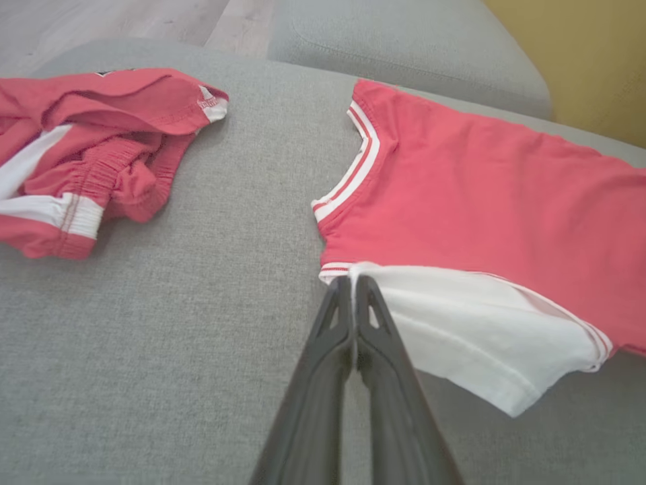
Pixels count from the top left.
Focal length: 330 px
What's the camera's distance to the spot at (316, 256), in mm?

232

how far away is the spot at (259, 331) from the camera in this shot
Report lengths in mm.

199

What distance is the spot at (557, 105) from the camera at, in mm?

667

